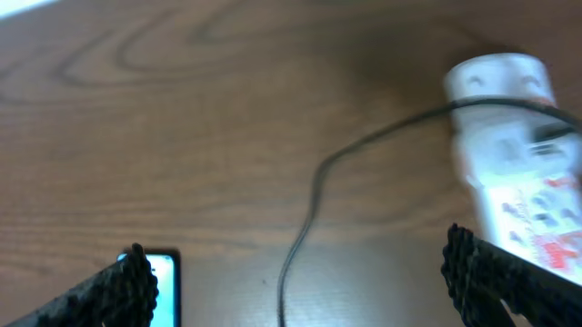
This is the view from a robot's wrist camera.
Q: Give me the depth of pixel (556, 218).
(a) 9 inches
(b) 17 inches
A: a
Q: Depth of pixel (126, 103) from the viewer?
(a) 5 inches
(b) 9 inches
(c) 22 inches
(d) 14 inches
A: d
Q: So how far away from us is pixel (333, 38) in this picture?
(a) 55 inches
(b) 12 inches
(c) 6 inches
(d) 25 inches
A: b
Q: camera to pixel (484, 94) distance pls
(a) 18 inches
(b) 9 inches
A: b
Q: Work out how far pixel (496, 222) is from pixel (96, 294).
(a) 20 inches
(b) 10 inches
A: b
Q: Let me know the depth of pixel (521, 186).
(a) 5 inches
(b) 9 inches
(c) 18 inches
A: b
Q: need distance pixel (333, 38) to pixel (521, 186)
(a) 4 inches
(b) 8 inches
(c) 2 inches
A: b
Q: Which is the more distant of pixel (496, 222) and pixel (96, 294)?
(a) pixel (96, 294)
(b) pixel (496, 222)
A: b
